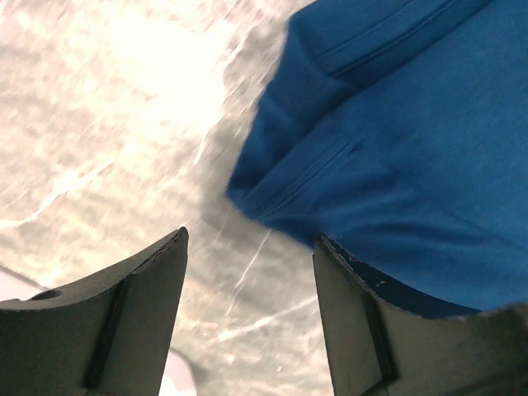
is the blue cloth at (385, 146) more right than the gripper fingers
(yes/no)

yes

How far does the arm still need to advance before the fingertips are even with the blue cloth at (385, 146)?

2.4 cm more.

